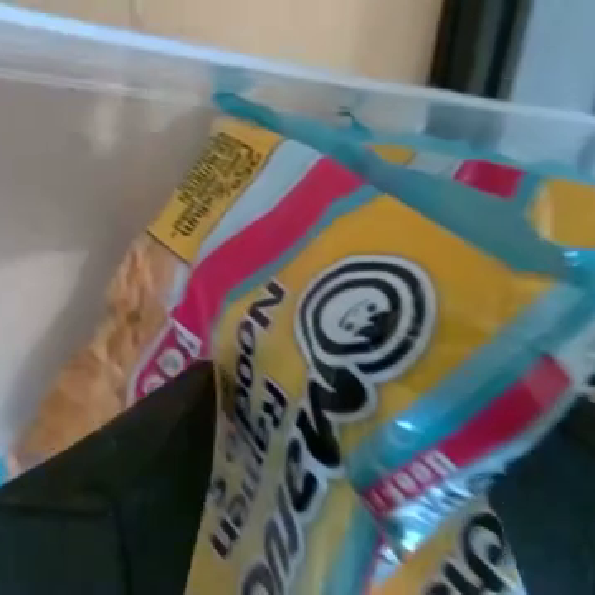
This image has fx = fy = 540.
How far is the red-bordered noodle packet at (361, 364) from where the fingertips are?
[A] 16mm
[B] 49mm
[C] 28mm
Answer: [C] 28mm
